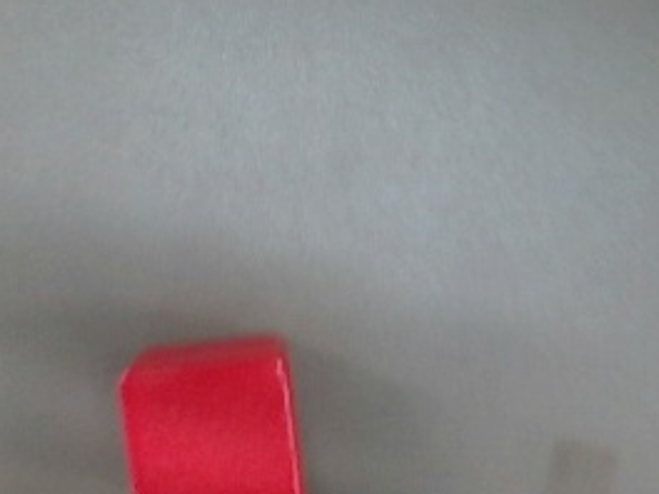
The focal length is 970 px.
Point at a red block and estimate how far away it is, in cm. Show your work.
Location: (210, 435)
Edges: (122, 446), (298, 426)
Size in pixels = √((298 - 122)² + (446 - 426)²) = 177 px
Physical size ≈ 5.1 cm
Depth = focal length × physical size / size in pixels = 970 × 5.1 / 177 = 27.9 cm
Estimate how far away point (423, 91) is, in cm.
31.1
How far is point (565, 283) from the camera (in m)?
0.32
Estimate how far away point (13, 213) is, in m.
0.32
